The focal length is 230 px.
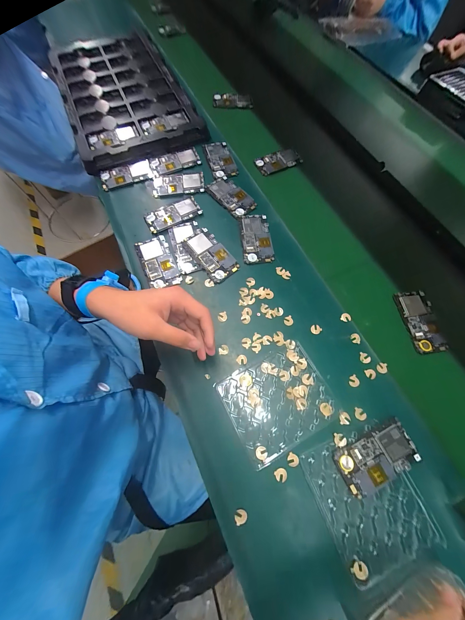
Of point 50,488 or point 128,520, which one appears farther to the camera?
point 128,520

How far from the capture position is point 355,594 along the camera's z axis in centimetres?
29.7

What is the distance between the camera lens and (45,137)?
891 millimetres

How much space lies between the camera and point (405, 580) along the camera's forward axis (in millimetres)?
302

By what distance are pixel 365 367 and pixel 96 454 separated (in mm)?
433

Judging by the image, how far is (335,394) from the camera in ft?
1.269

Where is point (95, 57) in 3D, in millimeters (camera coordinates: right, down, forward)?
(-434, -799, 715)

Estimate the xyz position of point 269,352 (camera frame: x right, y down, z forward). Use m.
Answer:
(0.067, 0.077, 0.411)

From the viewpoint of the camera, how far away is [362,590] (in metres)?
0.297

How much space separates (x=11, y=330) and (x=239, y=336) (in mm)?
309

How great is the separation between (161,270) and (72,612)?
433mm

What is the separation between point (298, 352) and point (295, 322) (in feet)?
0.188

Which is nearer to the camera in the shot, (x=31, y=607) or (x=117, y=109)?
(x=31, y=607)

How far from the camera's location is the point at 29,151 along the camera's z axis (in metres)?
0.855

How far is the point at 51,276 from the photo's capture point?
0.339 metres

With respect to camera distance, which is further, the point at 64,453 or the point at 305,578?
the point at 305,578

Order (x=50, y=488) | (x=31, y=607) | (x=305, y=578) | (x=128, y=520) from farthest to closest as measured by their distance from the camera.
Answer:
(x=128, y=520) > (x=305, y=578) > (x=50, y=488) > (x=31, y=607)

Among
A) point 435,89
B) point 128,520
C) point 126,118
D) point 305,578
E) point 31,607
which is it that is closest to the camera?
point 31,607

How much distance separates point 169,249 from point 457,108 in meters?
1.063

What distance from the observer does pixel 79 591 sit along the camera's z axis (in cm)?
19.5

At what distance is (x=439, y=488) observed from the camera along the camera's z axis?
337 mm

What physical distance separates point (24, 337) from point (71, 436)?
0.120 metres

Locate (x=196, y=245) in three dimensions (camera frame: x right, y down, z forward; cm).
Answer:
(-7.8, -13.7, 48.2)
